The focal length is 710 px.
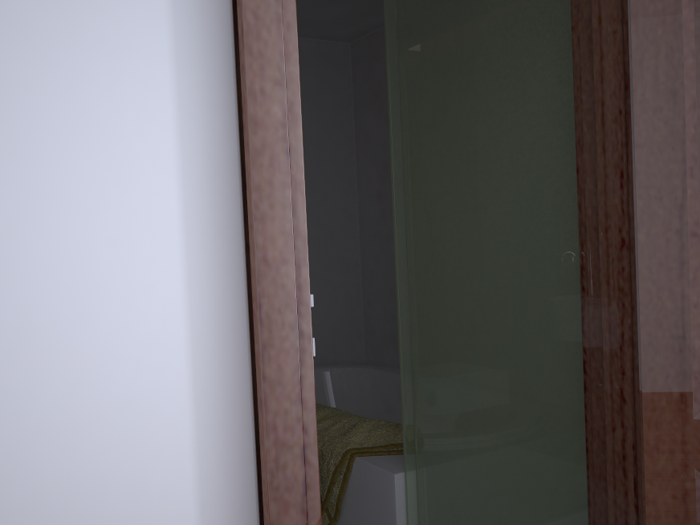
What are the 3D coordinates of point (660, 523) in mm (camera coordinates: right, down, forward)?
(566, 478, 1316)

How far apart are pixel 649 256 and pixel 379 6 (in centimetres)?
260

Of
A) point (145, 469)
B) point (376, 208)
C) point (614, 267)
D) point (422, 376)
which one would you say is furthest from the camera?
point (376, 208)

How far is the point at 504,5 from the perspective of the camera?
1.76m

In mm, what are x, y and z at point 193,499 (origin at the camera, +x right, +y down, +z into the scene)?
(-205, 312, 926)

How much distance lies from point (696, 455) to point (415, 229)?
3.40 feet

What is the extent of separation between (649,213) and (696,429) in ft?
1.28

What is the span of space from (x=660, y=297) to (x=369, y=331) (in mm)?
2924

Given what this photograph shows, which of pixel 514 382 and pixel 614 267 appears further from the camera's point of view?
pixel 514 382

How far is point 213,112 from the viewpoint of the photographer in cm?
94

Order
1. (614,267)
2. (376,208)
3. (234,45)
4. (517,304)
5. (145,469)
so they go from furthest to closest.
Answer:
(376,208) > (517,304) > (614,267) > (234,45) > (145,469)

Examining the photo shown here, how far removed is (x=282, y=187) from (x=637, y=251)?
0.72 metres

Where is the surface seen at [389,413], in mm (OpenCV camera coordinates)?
(204, 776, 3667)

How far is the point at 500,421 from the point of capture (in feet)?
6.09

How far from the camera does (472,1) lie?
1860mm

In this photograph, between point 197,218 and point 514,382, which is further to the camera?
point 514,382

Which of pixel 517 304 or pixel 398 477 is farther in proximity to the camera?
pixel 398 477

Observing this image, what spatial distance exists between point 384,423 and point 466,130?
3.73 ft

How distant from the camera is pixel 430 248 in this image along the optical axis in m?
2.06

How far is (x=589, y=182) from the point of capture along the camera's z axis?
1455mm

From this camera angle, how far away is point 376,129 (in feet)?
13.1

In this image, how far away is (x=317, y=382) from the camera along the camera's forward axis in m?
3.86

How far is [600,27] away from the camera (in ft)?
4.53
